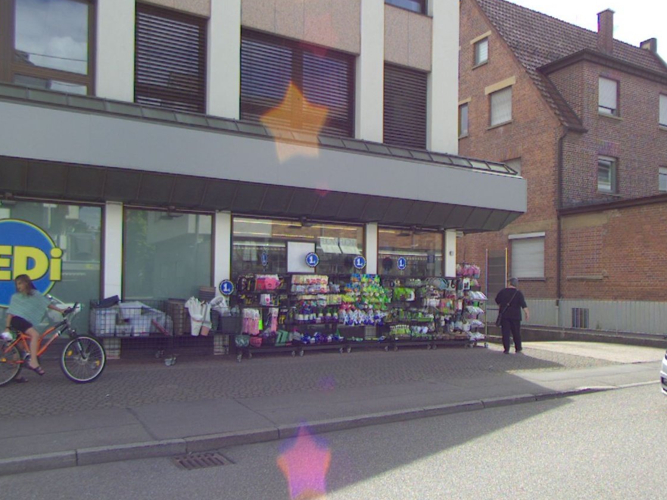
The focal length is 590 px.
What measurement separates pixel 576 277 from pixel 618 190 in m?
4.88

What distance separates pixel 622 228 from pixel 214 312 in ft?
50.0

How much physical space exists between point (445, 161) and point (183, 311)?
6.19 meters

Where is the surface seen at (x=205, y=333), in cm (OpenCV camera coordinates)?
(-232, 146, 1046)

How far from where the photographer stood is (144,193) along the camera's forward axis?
948 centimetres

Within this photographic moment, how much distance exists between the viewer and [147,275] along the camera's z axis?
398 inches

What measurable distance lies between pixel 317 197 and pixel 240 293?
2193 millimetres

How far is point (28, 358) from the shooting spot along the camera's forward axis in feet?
24.3

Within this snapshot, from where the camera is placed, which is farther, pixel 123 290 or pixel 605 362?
pixel 605 362

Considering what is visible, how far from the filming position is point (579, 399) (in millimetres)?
7888

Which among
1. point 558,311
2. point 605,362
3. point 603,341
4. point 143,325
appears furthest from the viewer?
point 558,311

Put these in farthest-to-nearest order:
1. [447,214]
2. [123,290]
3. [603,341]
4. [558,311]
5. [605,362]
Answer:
1. [558,311]
2. [603,341]
3. [447,214]
4. [605,362]
5. [123,290]

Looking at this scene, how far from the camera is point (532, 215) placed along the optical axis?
2282cm

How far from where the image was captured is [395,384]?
8.37m

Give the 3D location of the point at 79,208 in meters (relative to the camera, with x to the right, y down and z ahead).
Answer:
(-4.16, -0.66, 9.57)

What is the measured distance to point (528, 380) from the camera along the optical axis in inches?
352

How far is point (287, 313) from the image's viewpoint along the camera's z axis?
35.6 feet

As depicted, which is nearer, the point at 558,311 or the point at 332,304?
the point at 332,304

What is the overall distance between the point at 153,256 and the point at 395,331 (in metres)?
4.92

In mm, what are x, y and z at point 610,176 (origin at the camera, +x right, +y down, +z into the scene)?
(10981, -2781, 23646)

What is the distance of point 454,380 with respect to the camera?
29.0 ft

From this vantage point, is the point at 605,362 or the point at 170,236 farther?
the point at 605,362

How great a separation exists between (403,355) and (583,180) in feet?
49.0
